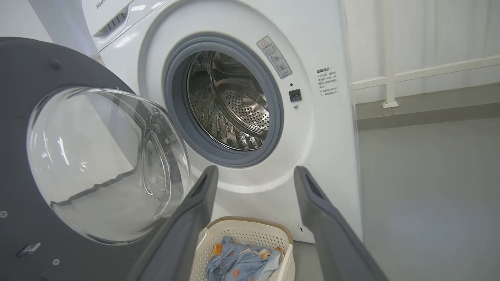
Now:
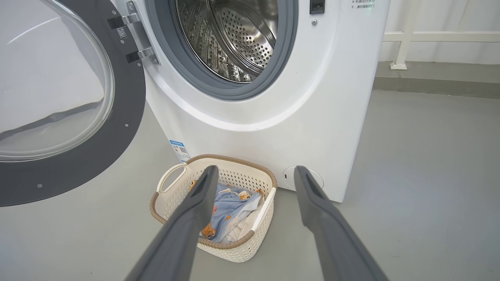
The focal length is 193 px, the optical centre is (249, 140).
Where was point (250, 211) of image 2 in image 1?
[272, 271]
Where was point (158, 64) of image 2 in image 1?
[178, 145]
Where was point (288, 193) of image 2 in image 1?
[307, 246]
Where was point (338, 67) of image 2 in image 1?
[322, 136]
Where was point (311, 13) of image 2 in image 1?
[291, 101]
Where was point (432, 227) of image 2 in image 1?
[455, 265]
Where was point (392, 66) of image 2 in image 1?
[384, 105]
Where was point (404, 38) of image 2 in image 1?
[388, 81]
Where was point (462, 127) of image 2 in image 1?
[466, 154]
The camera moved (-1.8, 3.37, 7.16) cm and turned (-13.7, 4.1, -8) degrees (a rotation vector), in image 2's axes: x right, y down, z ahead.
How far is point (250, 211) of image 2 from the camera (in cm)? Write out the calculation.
Match in image 1: (272, 271)
Lens distortion: small
Corrected for the turn = (272, 271) rotated by (13.7, -4.1, 8) degrees = (243, 213)
Disparity in x = 243 - 250 = -7 px, too small to triangulate
Estimated depth ≈ 44.2 cm
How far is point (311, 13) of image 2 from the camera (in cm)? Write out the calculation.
Match in image 1: (291, 101)
Lens distortion: small
Corrected for the turn = (291, 101) rotated by (13.7, -4.1, 8) degrees = (288, 57)
Disparity in y = 57 - 13 = 44 px
Pixels from centre = 57 - 140 = -83 px
Depth = (focal length · move down - pixels from centre · move ahead) / disparity = (193 · 3.37 - (-83) · 7.16) / 44 = (650.41 - (-594.28)) / 44 = 1244.69 / 44 = 28.3 cm
